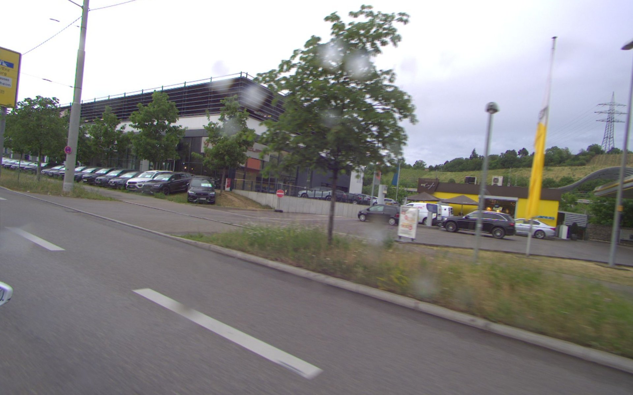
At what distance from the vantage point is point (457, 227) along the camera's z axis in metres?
22.2

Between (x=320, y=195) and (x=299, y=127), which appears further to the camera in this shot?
(x=320, y=195)

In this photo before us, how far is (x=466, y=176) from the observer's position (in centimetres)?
3650

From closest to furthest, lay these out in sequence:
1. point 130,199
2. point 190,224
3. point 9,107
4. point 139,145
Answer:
point 190,224
point 130,199
point 9,107
point 139,145

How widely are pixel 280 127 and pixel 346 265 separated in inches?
146

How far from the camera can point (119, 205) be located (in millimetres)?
16532

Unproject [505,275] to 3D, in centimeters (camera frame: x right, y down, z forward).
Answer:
(357, 127, 620)

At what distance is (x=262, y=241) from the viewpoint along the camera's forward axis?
904 centimetres

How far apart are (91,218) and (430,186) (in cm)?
2998

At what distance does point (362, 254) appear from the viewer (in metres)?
7.61

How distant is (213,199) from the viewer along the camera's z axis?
22.1 m

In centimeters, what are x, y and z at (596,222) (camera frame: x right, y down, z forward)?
(3251, 180, 3791)

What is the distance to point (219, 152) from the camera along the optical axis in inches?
973

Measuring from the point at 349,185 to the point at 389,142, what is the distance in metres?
51.5

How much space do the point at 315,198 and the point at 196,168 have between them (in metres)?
46.0

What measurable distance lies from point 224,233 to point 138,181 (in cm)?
1874

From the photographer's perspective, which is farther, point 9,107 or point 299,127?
point 9,107

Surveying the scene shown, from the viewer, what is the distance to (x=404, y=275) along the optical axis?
6.74 metres

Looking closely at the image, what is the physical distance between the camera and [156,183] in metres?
23.8

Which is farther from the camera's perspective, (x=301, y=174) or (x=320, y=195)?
(x=320, y=195)

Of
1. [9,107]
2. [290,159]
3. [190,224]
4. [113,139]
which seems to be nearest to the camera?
[290,159]

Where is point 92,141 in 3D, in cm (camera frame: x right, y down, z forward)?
(-2496, -690, 3602)

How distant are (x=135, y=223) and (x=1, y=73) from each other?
2030cm
